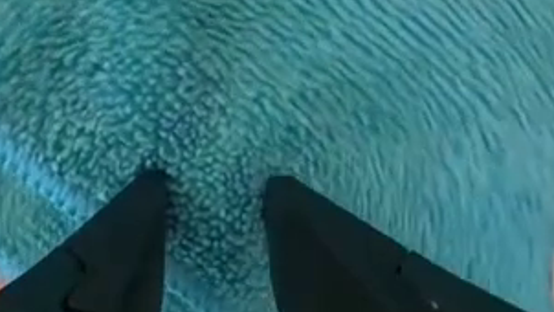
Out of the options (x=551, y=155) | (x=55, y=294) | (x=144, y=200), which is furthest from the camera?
(x=551, y=155)

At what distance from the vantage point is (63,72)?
9.6 centimetres

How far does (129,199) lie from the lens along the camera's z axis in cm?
8.9

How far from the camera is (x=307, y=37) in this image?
10.5cm

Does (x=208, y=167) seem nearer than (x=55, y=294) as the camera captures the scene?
No

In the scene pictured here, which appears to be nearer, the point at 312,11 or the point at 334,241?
the point at 334,241

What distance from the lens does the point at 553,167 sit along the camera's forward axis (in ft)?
0.42

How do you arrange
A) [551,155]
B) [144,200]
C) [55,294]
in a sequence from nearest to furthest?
[55,294]
[144,200]
[551,155]

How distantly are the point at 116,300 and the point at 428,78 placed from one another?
0.07 m

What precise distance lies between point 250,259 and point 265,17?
0.147ft

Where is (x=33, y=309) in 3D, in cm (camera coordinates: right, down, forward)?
(-2.5, 1.6, 5.8)

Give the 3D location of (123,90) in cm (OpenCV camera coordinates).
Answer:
(-2.7, -1.1, 10.0)

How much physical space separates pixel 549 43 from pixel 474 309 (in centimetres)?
7.0

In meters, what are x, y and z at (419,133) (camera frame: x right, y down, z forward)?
(0.026, -0.005, 0.116)

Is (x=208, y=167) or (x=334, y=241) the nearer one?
(x=334, y=241)

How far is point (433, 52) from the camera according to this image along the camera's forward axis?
0.370ft

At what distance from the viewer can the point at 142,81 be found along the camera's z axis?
100mm

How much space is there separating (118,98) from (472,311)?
0.06 meters

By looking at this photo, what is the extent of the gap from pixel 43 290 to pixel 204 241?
0.163ft

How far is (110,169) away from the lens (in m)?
0.10

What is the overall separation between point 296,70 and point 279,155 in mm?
16

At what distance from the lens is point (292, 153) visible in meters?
0.11

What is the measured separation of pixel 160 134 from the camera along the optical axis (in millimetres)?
103
